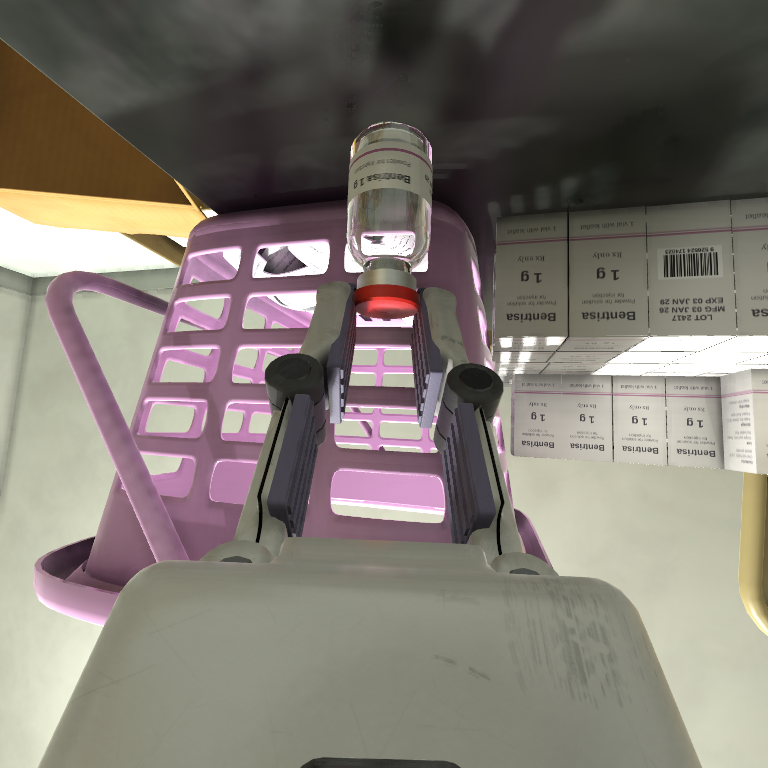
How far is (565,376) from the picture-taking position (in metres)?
0.325

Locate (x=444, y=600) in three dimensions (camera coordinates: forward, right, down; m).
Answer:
(0.052, 0.008, 0.028)

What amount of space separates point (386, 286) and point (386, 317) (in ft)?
0.066

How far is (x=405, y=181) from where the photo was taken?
127 millimetres

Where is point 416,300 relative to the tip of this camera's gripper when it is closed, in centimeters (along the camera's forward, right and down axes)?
(-0.5, 1.0, -1.2)

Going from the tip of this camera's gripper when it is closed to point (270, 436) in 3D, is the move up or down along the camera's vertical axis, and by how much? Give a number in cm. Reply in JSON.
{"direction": "down", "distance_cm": 2.8}

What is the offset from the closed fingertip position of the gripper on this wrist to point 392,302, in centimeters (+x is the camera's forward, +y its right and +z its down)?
(-0.8, 0.3, -1.1)

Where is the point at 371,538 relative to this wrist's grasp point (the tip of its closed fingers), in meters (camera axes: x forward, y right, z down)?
(0.026, -0.005, 0.077)

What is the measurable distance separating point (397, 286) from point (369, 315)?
20 millimetres

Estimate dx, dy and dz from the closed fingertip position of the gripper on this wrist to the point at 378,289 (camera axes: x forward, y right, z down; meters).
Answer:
(-0.010, -0.002, -0.014)

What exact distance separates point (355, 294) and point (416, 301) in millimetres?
20

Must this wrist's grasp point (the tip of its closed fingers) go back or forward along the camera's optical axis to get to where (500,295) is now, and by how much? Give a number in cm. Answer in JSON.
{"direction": "forward", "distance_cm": 8.1}

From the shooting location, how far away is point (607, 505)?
1.066m

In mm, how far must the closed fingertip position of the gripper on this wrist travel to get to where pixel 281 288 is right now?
88

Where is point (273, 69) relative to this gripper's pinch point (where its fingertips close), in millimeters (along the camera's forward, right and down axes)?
(1, -38, -92)

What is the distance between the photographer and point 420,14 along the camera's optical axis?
0.381ft

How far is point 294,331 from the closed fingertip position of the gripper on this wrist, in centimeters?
7.2

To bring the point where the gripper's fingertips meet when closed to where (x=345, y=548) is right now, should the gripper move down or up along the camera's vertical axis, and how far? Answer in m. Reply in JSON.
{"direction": "down", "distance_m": 0.040}

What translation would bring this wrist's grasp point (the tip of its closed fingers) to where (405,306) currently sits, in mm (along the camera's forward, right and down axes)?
(-4, 7, -10)

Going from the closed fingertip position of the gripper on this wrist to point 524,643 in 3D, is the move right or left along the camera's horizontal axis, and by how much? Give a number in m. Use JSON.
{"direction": "right", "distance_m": 0.017}
